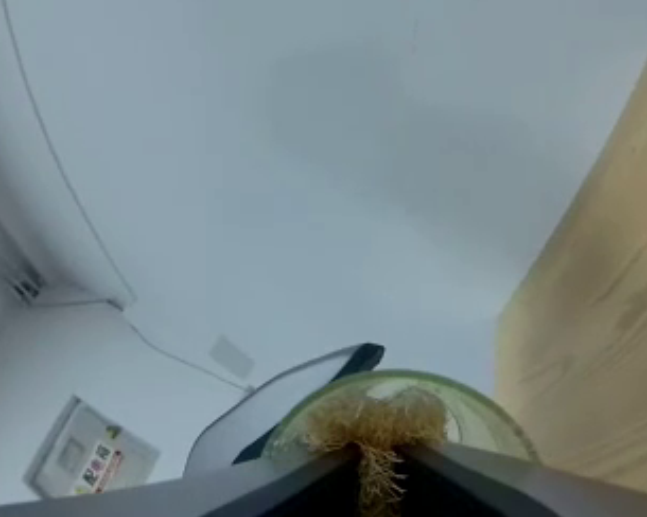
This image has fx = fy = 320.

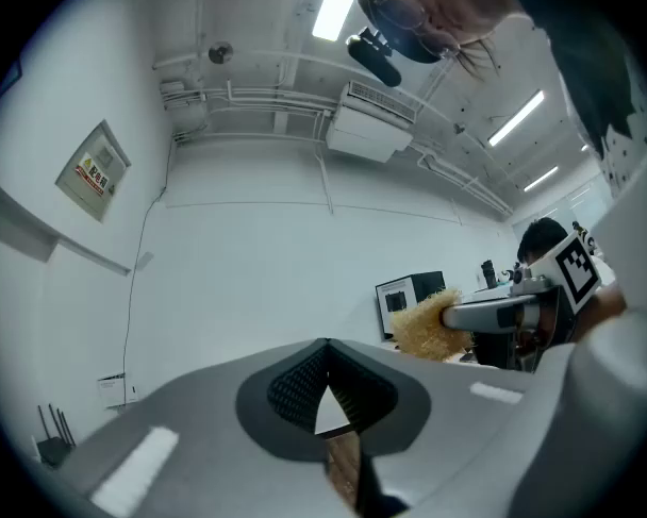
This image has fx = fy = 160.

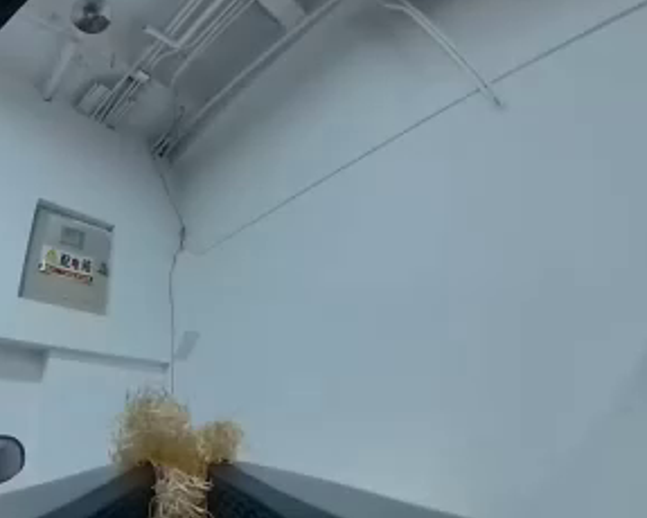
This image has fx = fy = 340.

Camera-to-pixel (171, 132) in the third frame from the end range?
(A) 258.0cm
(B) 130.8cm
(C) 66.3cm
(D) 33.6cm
(C) 66.3cm

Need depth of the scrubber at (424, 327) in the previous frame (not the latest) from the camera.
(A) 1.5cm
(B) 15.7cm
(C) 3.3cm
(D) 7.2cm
(B) 15.7cm

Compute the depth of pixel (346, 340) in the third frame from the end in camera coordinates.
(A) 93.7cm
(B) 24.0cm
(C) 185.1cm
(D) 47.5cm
(A) 93.7cm

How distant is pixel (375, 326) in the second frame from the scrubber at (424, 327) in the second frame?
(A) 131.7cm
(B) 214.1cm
(A) 131.7cm

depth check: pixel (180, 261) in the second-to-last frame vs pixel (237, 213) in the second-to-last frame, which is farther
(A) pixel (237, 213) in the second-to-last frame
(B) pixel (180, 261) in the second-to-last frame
(A) pixel (237, 213) in the second-to-last frame

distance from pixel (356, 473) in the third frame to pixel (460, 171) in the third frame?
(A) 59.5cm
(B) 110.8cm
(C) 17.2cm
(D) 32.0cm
(B) 110.8cm

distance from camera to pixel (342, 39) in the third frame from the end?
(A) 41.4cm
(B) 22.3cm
(A) 41.4cm

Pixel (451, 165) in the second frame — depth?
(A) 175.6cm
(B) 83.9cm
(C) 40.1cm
(A) 175.6cm

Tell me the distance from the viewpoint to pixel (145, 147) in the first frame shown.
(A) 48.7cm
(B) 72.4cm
(B) 72.4cm

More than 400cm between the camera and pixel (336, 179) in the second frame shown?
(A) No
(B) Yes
(A) No

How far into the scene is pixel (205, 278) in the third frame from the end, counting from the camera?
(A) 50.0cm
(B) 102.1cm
(B) 102.1cm

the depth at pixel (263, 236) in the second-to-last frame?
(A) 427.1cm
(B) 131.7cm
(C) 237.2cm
(B) 131.7cm

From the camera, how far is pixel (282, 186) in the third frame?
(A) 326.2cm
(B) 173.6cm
(B) 173.6cm

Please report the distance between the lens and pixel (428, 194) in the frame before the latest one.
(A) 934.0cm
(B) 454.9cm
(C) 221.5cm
(C) 221.5cm

